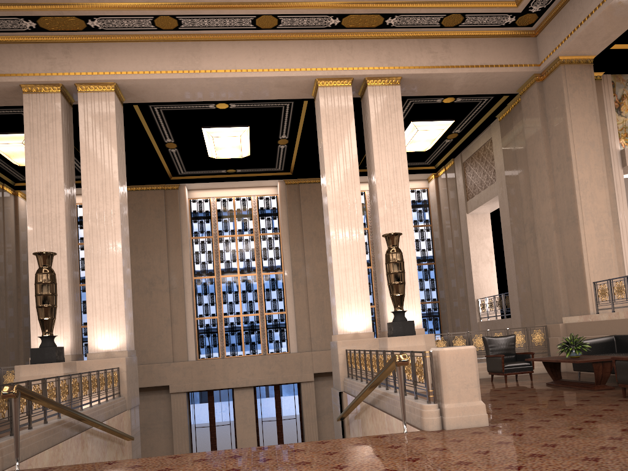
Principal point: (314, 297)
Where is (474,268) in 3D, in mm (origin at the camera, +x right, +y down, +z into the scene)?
(4787, -854, 16127)

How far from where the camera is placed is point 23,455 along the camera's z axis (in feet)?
18.0

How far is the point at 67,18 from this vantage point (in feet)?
32.6

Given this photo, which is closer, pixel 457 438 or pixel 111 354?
pixel 457 438

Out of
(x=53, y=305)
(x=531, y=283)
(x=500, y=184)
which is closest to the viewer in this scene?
(x=53, y=305)

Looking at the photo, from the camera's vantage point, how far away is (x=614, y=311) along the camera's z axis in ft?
32.3

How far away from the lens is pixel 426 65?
11.2 meters

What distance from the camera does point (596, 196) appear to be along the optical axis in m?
10.8

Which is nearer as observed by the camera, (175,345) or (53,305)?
(53,305)

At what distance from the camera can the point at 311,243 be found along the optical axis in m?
17.6

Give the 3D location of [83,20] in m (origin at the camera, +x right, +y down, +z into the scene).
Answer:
(-4.27, -5.14, 10.02)

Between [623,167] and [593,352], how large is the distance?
5.01 meters

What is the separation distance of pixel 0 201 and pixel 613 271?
16166mm

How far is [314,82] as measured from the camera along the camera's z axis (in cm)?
1125

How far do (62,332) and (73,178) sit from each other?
3190 millimetres

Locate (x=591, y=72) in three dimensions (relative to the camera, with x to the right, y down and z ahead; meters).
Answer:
(5.67, -4.59, 11.04)

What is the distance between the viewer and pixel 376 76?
11213 millimetres

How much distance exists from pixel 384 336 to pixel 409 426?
5358 mm

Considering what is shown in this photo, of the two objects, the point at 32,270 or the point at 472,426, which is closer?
the point at 472,426

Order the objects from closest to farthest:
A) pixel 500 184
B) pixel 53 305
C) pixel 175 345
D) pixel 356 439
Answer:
pixel 356 439
pixel 53 305
pixel 500 184
pixel 175 345

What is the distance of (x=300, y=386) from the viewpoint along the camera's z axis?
17311mm

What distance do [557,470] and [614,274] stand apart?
847cm

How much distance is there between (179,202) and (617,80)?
12.4 meters
